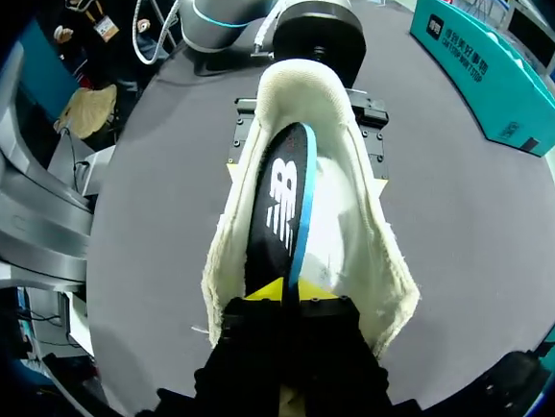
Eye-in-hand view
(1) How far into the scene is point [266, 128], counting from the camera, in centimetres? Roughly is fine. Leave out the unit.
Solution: 11
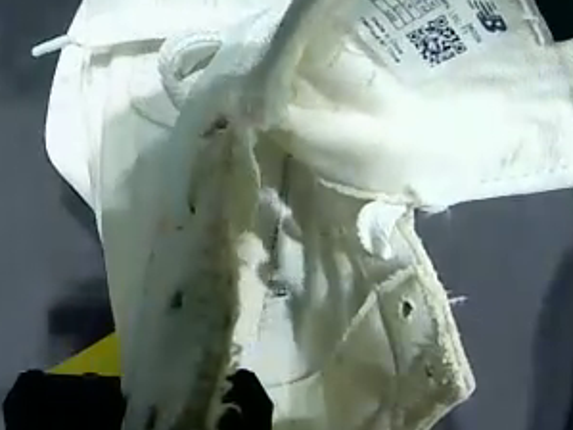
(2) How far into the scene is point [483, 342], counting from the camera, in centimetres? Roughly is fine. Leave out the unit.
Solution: 26
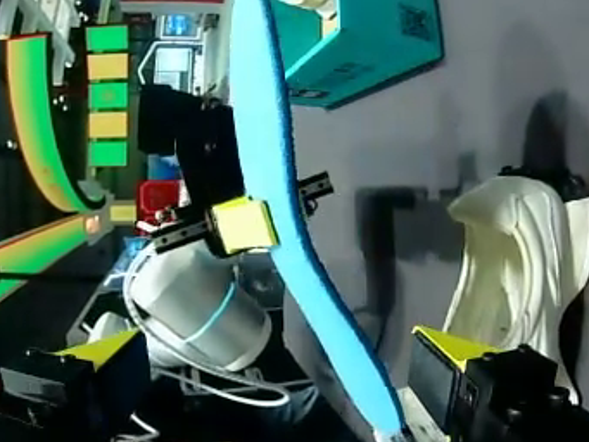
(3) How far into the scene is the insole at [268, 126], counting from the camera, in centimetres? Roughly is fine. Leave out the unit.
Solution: 15
